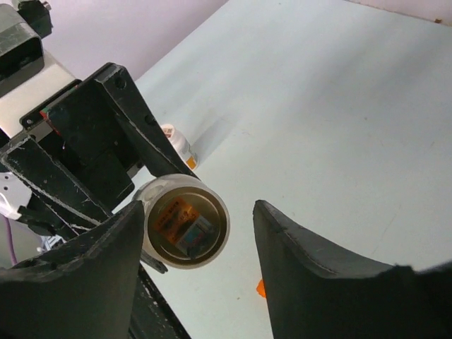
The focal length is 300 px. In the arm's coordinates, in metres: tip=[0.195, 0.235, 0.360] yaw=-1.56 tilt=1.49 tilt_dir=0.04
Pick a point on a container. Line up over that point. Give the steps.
Container: at (186, 224)
Where the gripper would land: (209, 218)
Gap right in the picture ≈ -0.012 m
Gap up in the picture ≈ -0.003 m
Picture right, in the arm's axes = (cos(yaw), sin(yaw)) = (cos(-1.56), sin(-1.56)) = (0.011, -1.000)
Picture up, in the arm's axes = (-sin(yaw), cos(yaw)) = (1.000, 0.011)
Move = gap right * picture right + gap up * picture up = -0.012 * (0.011, -1.000) + (-0.003) * (1.000, 0.011) = (-0.003, 0.012) m
New position = tip + move = (0.195, 0.235) + (-0.003, 0.012) = (0.192, 0.247) m
Length of the move = sqrt((-0.003)^2 + 0.012^2) = 0.012 m
Lined up already (within 0.02 m)? 0.012 < 0.02, so yes
